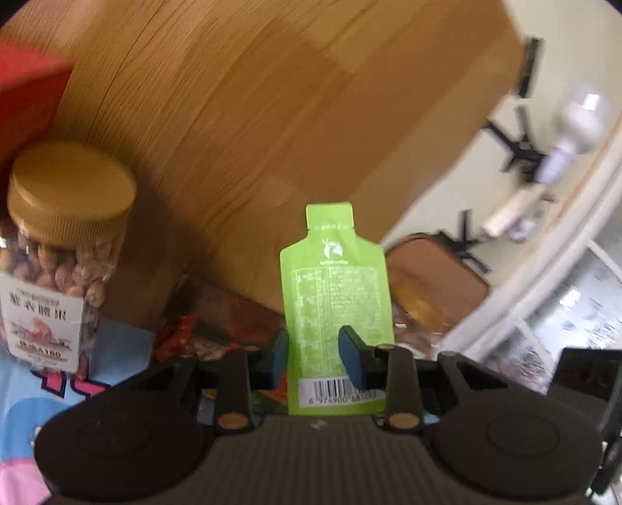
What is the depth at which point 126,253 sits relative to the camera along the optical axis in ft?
0.824

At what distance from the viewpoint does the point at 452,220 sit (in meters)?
0.384

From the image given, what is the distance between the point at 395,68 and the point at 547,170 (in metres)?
0.230

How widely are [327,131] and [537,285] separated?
1.988ft

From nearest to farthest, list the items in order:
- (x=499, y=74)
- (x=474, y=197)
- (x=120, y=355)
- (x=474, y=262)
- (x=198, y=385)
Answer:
(x=198, y=385), (x=120, y=355), (x=499, y=74), (x=474, y=197), (x=474, y=262)

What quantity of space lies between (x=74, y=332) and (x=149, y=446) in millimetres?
143

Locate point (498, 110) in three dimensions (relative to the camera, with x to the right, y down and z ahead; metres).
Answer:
(0.235, -0.203, 0.280)

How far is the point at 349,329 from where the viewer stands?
128 millimetres

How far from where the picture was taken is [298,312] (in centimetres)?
14.1

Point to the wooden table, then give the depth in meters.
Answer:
[271, 116], 0.222 meters

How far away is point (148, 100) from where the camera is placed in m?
0.175

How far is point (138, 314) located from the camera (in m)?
0.264

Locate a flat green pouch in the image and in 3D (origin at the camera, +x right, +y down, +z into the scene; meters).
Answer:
(334, 280), at (0.008, 0.007, 0.143)

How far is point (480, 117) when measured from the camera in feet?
0.907

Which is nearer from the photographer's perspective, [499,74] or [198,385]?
[198,385]

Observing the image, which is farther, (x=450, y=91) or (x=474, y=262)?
(x=474, y=262)

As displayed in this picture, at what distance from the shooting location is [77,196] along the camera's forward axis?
0.110 meters

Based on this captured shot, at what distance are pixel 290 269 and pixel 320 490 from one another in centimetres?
11.4

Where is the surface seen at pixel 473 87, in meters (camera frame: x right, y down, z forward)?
(0.175, -0.201, 0.245)
